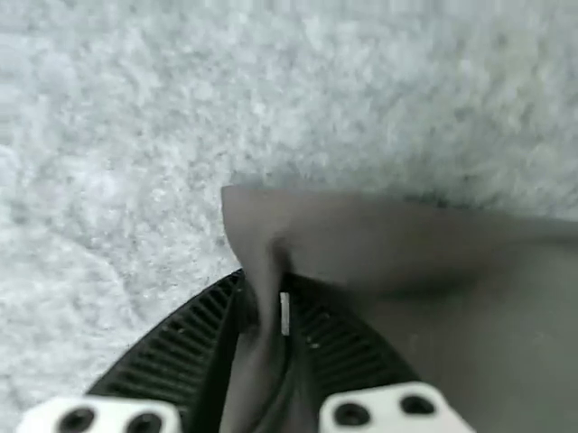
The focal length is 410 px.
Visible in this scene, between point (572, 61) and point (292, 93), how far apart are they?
0.229 feet

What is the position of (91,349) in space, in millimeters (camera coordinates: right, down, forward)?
(-64, 48, 143)

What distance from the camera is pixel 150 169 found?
0.388 feet

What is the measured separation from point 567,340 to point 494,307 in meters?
0.026

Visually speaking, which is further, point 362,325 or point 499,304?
point 499,304

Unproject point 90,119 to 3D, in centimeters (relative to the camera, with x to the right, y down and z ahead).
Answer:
(-5.1, -2.5, 11.2)

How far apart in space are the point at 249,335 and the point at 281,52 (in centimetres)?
8.1

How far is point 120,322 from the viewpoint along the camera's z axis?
13.9cm

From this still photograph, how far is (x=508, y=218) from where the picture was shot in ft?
0.355

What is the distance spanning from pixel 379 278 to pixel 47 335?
0.113m

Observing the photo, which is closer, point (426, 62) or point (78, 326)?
point (426, 62)

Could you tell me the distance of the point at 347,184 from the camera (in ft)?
0.394

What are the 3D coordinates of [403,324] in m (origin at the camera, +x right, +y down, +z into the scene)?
(0.038, 0.034, 0.125)

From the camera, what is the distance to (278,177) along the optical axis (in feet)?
0.390

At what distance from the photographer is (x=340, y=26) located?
0.334 feet

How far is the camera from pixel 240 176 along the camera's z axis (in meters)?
0.119

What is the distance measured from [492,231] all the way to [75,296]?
0.128m

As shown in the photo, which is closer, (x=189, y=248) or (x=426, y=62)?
(x=426, y=62)

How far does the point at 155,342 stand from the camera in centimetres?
9.3

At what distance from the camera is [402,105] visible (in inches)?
4.33

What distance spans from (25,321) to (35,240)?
1.25 inches
